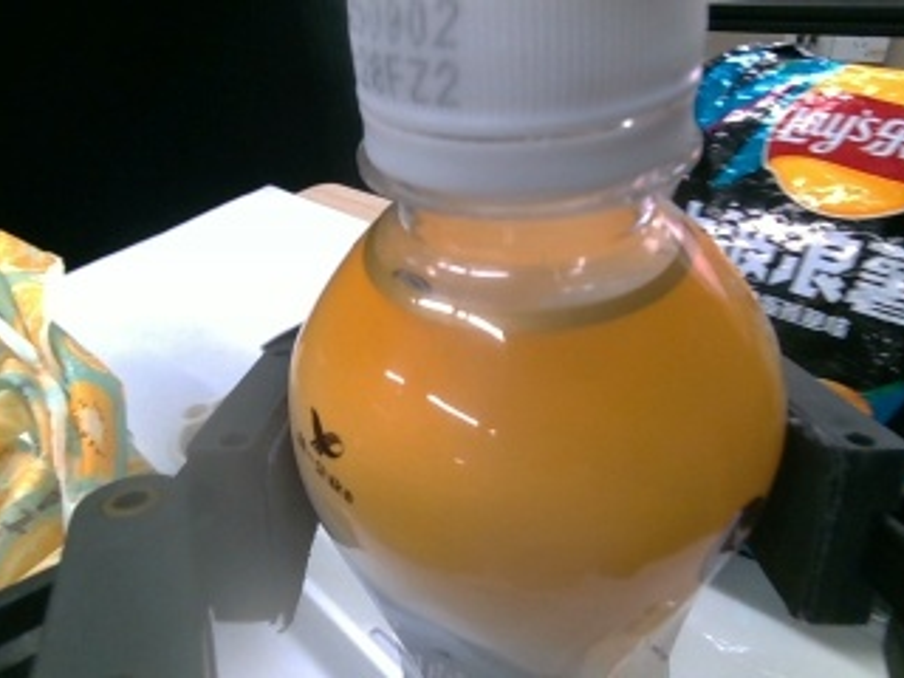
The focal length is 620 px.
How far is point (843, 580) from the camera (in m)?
0.073
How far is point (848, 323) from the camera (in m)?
0.194
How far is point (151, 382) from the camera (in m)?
0.394
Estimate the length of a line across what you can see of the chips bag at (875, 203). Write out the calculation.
True size ~ 11.0 cm
Edge pixels: (848, 386), (896, 68)
Apparent size = sqrt((896 - 848)**2 + (386 - 68)**2) = 322 px
